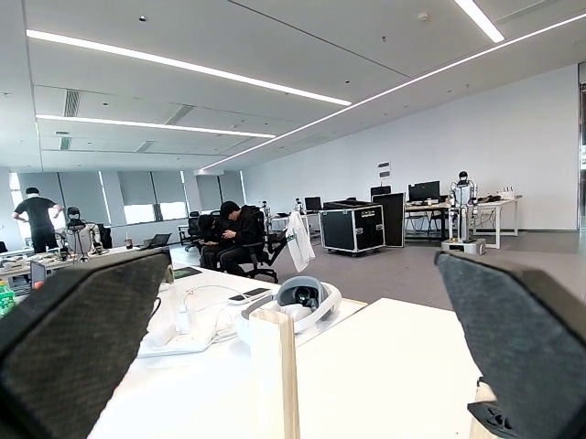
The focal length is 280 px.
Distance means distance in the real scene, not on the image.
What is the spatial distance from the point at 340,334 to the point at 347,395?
7.97 inches

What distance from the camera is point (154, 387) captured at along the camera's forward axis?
0.547 metres

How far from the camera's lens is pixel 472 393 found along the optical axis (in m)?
0.422

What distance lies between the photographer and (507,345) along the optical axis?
0.190 ft

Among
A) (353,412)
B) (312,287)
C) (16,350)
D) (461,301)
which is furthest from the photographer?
(312,287)

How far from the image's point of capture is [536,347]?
51mm

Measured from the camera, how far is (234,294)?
1.068 meters

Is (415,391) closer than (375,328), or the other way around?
(415,391)

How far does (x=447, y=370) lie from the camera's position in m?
0.482

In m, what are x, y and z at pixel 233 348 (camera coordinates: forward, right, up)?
(0.660, -0.157, -0.260)

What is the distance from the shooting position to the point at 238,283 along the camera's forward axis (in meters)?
1.220

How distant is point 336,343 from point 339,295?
0.159m

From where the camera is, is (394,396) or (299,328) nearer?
(394,396)

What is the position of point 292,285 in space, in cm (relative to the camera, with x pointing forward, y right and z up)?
(81.5, -1.9, -13.7)

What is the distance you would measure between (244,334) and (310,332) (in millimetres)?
164

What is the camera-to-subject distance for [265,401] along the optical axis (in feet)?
0.694

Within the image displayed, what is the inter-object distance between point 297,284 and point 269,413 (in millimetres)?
599

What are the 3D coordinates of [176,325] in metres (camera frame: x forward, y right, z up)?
(0.714, -0.316, -0.220)

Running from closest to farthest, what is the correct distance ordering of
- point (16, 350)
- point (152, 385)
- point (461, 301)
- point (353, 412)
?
point (16, 350), point (461, 301), point (353, 412), point (152, 385)

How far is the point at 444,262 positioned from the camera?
3.08 inches

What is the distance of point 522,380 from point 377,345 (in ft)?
1.909

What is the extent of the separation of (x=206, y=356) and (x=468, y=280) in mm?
677

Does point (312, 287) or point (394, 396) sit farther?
point (312, 287)
